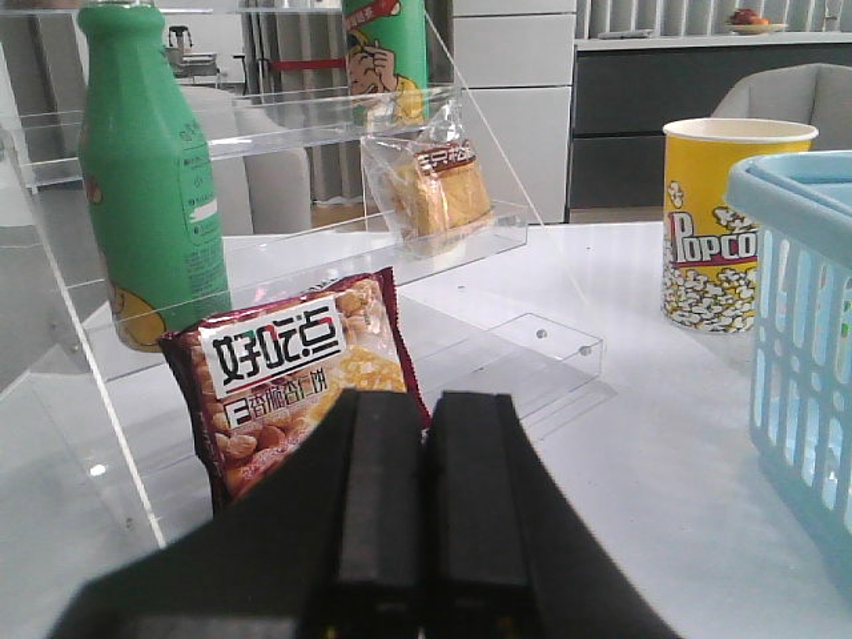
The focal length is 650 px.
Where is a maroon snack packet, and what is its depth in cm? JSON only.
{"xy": [286, 386], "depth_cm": 35.4}
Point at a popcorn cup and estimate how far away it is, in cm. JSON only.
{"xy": [719, 220], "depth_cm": 55.0}
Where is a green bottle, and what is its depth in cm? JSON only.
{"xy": [148, 175], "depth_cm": 33.3}
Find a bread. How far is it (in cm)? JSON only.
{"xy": [433, 193], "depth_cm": 48.2}
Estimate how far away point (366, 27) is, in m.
0.496
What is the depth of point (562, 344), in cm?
58.4
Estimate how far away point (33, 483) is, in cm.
42.3
